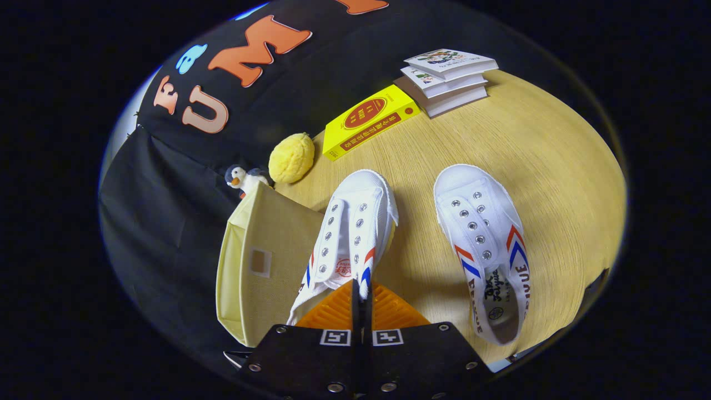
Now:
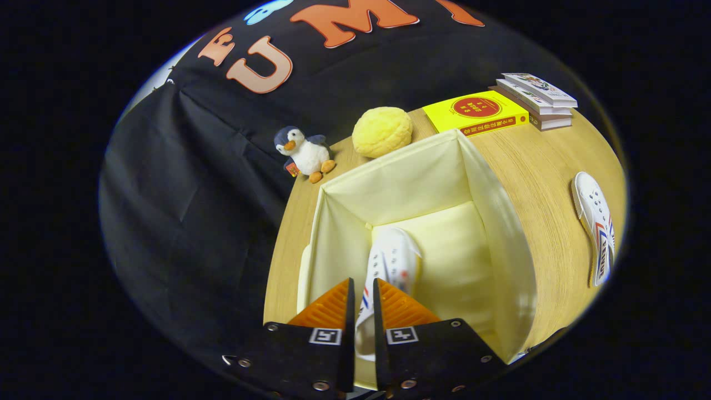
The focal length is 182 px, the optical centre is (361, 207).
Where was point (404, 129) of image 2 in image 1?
[298, 157]
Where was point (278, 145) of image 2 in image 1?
[227, 182]
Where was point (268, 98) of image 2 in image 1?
[221, 135]
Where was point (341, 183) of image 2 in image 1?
[233, 219]
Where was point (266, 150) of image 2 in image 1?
hidden
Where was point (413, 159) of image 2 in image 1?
[250, 203]
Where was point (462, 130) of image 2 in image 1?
[342, 145]
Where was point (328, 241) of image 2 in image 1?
[232, 254]
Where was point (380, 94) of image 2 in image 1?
[301, 117]
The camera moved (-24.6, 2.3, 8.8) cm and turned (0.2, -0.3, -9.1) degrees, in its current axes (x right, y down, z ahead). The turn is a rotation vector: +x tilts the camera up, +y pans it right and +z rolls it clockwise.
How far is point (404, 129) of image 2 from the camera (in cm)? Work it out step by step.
In image 1: (298, 157)
Lens distortion: too large to triangulate
Estimated depth ~ 37.9 cm
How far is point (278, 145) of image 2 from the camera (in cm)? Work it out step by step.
In image 1: (227, 182)
Lens distortion: too large to triangulate
Estimated depth ~ 48.7 cm
